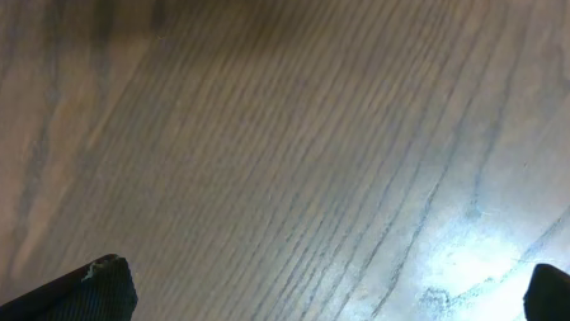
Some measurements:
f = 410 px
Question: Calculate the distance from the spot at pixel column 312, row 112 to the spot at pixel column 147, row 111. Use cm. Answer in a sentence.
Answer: The estimated distance from the spot at pixel column 147, row 111 to the spot at pixel column 312, row 112 is 7.8 cm.

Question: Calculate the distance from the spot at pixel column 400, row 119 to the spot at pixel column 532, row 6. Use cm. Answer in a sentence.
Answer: The estimated distance from the spot at pixel column 532, row 6 to the spot at pixel column 400, row 119 is 8.1 cm.

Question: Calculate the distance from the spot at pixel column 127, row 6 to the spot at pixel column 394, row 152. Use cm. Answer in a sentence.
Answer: The estimated distance from the spot at pixel column 394, row 152 to the spot at pixel column 127, row 6 is 14.1 cm.

